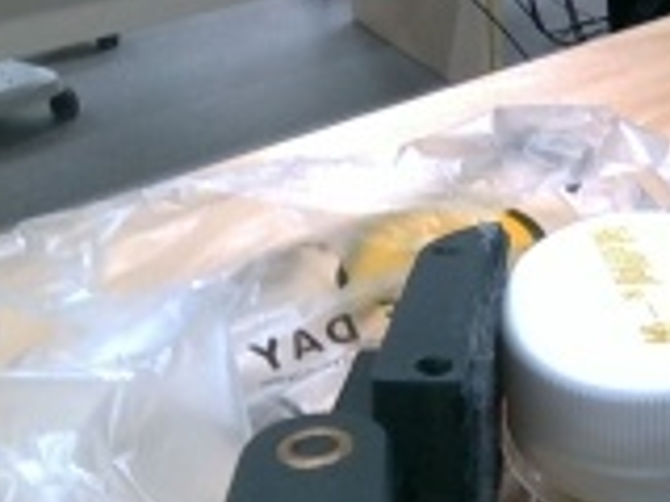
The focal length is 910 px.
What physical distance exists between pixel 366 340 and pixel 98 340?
0.11m

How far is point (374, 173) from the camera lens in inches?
14.97

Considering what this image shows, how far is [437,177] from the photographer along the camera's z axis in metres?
0.38

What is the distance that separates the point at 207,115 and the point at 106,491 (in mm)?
1713

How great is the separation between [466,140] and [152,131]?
62.58 inches

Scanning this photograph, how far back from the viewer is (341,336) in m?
0.38

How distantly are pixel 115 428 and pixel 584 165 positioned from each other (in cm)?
20.4

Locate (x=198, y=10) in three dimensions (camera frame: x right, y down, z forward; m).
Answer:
(-0.205, -0.384, 1.524)

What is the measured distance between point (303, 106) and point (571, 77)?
136.5 centimetres

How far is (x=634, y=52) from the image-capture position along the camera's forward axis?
24.12 inches

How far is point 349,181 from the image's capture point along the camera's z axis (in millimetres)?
378

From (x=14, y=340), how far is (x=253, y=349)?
0.284 feet

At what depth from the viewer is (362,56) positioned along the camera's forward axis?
210.0 centimetres

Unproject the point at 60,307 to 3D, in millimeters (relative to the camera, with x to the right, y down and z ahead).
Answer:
(-89, 19, 334)

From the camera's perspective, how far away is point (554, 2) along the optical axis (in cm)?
189.7

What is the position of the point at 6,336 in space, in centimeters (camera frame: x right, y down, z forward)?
(-9.8, 2.6, 30.9)

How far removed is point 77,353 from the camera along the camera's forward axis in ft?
1.05

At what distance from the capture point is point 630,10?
1.60 metres
